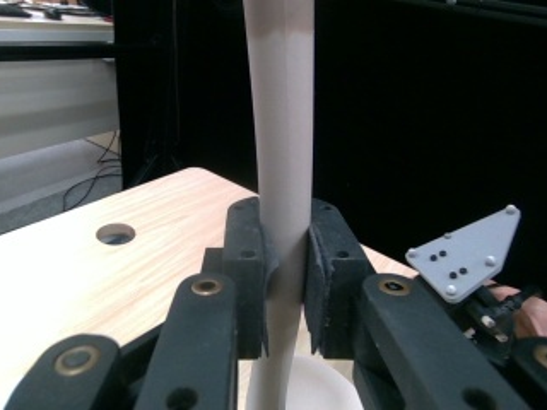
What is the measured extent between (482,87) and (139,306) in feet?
2.94

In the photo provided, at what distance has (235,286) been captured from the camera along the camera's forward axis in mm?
71

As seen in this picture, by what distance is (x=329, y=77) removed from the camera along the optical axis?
1094mm

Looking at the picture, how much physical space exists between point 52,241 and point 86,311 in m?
0.13

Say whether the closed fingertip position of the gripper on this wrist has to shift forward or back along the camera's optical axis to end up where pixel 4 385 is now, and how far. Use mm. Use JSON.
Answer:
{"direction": "forward", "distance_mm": 163}

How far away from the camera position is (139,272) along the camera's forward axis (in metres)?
0.43

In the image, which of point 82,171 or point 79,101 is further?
point 82,171

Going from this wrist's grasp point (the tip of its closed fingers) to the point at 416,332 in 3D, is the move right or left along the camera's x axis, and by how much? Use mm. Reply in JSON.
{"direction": "right", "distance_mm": 22}

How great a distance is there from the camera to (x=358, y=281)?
0.258ft

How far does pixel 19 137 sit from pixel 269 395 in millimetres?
1590

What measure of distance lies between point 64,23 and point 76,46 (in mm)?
258

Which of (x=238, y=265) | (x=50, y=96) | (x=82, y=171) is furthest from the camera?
(x=82, y=171)

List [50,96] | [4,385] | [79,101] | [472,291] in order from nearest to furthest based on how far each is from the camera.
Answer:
1. [472,291]
2. [4,385]
3. [50,96]
4. [79,101]

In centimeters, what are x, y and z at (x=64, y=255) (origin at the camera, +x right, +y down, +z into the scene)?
(-24.9, 6.0, 42.2)

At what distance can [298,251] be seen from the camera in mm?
92

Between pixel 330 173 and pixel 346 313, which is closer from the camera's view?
pixel 346 313

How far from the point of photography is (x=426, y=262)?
0.27 metres

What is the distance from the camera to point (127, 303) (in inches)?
15.07

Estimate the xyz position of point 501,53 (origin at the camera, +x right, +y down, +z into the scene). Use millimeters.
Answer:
(504, -336, 859)

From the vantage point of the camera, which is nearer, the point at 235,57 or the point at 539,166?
the point at 539,166

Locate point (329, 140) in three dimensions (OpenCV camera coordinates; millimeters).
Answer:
(168, -197, 1159)

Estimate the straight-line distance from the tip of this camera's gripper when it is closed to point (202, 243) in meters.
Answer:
0.40

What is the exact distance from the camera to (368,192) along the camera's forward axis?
1.14 meters

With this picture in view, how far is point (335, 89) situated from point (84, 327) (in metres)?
0.95

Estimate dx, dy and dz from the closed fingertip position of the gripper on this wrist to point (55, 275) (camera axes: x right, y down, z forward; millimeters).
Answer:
(-242, 71, 278)

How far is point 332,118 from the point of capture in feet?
3.70

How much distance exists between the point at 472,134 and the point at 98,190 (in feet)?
5.08
